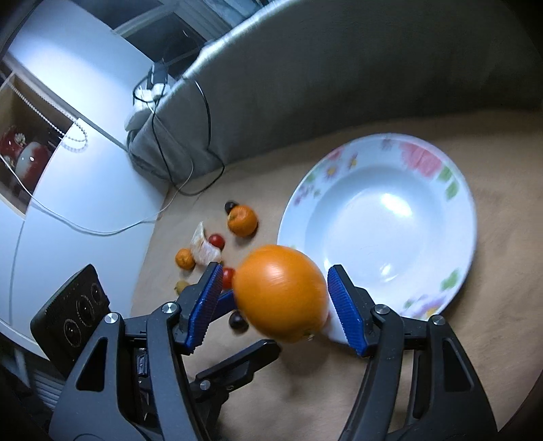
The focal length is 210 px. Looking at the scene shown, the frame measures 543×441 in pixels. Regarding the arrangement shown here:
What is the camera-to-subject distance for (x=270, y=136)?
0.315 meters

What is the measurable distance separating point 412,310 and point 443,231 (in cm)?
6.5

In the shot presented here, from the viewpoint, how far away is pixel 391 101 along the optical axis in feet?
0.630

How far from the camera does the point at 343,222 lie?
0.652 feet

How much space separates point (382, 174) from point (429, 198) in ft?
0.179

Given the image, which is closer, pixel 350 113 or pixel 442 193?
pixel 442 193

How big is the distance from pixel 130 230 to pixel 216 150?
0.342 m

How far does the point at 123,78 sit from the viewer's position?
1.359 feet

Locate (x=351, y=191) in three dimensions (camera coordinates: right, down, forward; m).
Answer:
(0.080, -0.024, 0.202)

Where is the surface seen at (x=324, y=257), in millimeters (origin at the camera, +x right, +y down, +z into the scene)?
(48, 40, 192)

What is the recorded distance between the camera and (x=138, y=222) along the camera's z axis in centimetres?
49.8

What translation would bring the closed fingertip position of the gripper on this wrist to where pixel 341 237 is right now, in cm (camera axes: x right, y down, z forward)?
(6.5, -1.5, 6.4)

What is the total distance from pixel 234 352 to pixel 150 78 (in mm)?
537

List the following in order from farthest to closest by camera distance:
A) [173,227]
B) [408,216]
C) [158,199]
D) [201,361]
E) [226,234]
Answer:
[158,199] > [173,227] > [226,234] > [201,361] > [408,216]

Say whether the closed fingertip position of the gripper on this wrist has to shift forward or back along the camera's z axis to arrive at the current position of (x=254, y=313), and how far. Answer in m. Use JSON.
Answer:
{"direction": "back", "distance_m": 0.026}

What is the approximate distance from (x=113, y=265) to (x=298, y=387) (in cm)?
53.2

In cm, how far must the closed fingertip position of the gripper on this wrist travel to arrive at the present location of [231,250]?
17.4

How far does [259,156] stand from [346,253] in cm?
24.5

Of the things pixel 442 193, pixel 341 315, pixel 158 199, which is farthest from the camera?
pixel 158 199

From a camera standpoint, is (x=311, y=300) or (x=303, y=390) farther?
(x=303, y=390)

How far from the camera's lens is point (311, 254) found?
19.7cm

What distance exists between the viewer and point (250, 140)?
0.333 m

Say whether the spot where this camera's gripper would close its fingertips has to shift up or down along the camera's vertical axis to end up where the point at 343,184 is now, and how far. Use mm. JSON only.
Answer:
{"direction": "up", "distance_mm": 67}

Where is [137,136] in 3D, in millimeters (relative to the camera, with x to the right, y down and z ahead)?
(-322, -185, 394)

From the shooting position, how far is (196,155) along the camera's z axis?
41.4 centimetres

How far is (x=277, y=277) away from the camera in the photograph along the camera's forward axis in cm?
10.6

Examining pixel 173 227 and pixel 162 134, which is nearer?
pixel 162 134
